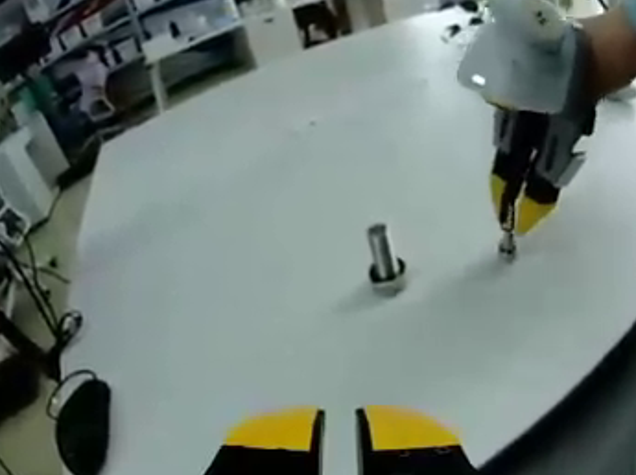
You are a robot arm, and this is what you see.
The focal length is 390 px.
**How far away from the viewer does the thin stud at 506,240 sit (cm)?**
35 cm from the camera.

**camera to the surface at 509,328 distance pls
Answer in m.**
The depth is 0.30 m.

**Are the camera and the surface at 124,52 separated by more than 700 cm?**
No.

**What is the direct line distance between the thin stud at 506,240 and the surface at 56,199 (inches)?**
Roughly 159 in.

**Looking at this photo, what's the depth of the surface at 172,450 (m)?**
Somewhere near 0.30 m.

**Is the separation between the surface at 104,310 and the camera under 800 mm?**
Yes.

